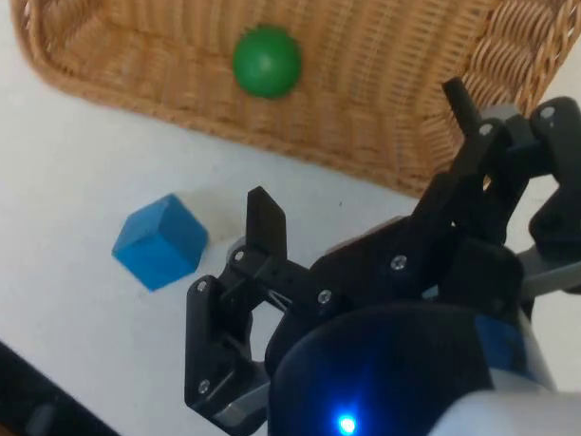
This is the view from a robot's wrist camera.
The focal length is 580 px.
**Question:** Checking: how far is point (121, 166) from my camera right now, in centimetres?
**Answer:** 46.0

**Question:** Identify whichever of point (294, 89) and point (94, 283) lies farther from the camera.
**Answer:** point (94, 283)

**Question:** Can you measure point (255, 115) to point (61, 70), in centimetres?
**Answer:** 11.7

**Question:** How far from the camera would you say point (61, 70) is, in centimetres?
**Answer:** 34.4

